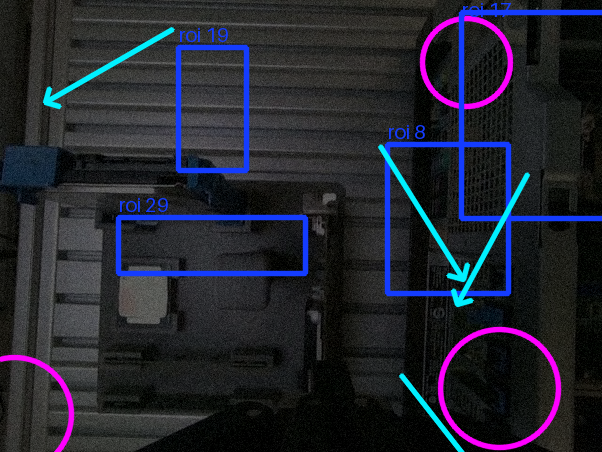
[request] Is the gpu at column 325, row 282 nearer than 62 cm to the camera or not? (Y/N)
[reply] Y
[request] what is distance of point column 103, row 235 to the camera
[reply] Roughly 33.1 cm from the viewpoint.
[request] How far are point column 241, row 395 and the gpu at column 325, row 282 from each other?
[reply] Straight line: 13.5 cm.
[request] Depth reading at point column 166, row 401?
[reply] About 31.7 cm.
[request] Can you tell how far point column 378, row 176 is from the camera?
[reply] The camera is 33.8 cm from point column 378, row 176.
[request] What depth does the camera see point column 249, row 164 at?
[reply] Looks like 34.0 cm.
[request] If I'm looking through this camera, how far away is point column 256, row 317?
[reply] Its depth is about 32.8 cm.
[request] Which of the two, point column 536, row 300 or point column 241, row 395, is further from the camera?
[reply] Point column 241, row 395 lies farther out.
